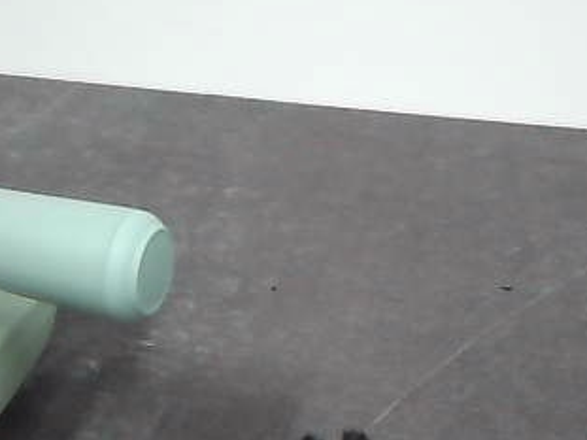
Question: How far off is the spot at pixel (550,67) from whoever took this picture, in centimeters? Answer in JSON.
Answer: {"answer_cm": 70.1}

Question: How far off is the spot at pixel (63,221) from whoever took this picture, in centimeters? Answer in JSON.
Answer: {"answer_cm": 23.3}

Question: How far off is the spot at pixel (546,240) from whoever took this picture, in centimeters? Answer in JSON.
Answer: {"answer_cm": 52.0}

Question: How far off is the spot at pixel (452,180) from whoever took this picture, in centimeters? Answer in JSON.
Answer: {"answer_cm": 60.2}

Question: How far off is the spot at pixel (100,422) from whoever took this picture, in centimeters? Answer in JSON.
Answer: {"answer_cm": 34.5}

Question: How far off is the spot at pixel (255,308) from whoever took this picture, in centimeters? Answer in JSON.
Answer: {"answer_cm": 43.0}

